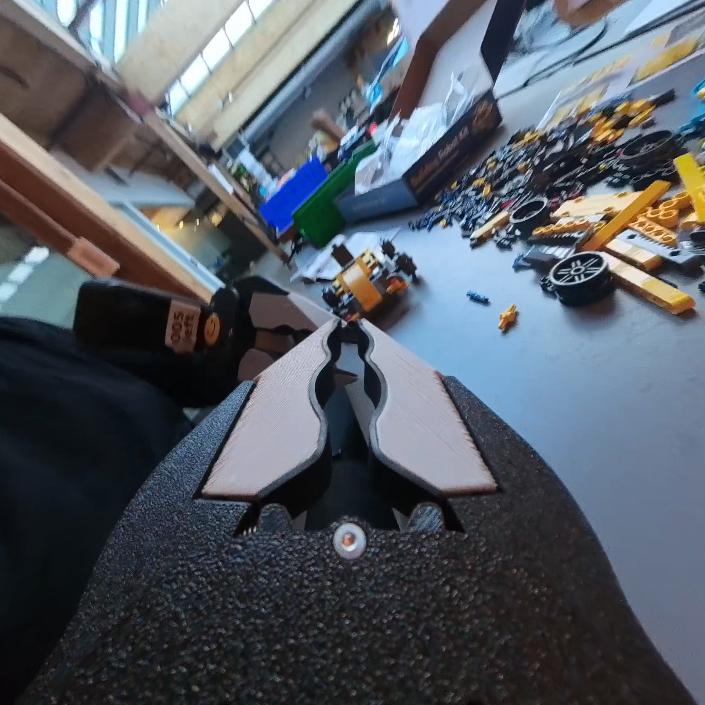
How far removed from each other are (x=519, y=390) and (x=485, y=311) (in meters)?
0.088

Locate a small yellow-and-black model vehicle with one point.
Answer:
(366, 286)

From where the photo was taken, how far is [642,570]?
0.109 m

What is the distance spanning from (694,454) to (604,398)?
0.125 ft

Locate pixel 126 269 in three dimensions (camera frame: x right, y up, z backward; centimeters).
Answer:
(-75.3, 27.6, -98.8)

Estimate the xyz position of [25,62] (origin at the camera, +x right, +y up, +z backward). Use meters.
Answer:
(-3.399, 3.017, -3.078)

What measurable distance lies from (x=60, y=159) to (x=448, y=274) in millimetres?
5897

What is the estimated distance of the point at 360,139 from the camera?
1.064 metres

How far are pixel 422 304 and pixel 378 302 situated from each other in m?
0.050

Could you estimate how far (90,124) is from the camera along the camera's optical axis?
13.521ft

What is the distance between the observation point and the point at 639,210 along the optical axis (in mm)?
201

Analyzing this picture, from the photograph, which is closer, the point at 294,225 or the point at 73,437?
the point at 73,437

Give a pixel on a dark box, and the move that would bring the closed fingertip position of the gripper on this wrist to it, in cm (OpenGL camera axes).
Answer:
[438,179], offset (14.9, 28.3, -35.4)

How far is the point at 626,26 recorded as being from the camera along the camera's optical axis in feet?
1.457

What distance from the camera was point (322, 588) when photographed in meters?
0.046

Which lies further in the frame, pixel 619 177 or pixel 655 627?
pixel 619 177

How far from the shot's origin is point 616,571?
11.2cm

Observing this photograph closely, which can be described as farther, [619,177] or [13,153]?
[13,153]

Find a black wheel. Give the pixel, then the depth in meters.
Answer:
(579, 274), 0.190 meters

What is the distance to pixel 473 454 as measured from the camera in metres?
0.072
